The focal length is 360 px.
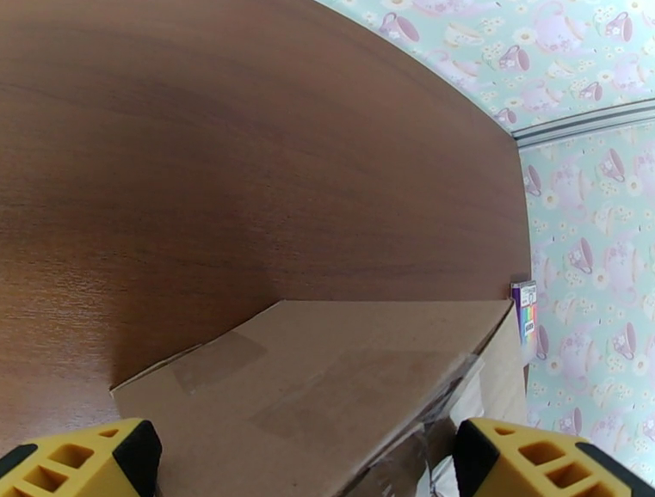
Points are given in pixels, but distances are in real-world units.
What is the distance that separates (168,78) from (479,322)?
9.17 inches

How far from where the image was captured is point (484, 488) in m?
0.069

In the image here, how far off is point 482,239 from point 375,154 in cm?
21.4

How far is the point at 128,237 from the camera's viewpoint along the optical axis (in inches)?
7.35

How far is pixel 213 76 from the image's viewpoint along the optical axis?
22.9 centimetres

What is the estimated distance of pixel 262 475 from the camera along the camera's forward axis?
80 millimetres

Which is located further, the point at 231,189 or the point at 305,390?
the point at 231,189

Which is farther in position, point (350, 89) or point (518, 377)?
point (350, 89)

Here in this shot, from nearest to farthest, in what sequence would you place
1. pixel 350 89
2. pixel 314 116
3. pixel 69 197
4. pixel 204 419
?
pixel 204 419 < pixel 69 197 < pixel 314 116 < pixel 350 89

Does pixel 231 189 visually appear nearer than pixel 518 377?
No

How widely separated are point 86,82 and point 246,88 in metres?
0.119

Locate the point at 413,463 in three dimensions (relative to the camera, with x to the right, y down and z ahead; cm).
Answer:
(2.4, 5.7, 8.2)

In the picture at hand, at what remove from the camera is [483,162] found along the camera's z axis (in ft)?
1.585

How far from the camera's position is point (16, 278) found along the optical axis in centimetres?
13.9

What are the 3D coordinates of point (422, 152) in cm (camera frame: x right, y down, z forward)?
(10.4, -10.5, 37.8)

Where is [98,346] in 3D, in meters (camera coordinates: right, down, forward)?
(-0.128, 0.054, 0.167)

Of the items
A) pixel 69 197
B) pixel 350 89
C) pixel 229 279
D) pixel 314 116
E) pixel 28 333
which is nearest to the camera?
pixel 28 333

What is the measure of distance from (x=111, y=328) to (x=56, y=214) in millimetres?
73

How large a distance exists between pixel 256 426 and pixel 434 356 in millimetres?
63

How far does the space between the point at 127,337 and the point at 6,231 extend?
0.097 meters

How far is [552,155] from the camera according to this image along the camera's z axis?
0.612 meters

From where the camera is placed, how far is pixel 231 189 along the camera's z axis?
9.14 inches

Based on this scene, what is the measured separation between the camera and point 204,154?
222 mm
